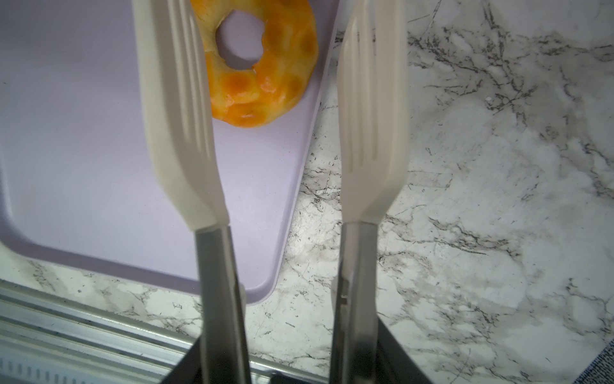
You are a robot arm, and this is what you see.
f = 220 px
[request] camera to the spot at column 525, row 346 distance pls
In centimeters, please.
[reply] 23.7 cm
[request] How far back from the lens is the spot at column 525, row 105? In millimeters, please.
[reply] 172 mm
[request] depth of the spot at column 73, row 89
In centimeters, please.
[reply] 17.2 cm
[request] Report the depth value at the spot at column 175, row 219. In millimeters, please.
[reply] 200 mm
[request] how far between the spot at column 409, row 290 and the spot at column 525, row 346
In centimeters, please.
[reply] 15.1 cm
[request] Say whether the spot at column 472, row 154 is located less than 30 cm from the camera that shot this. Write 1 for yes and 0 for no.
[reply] 1
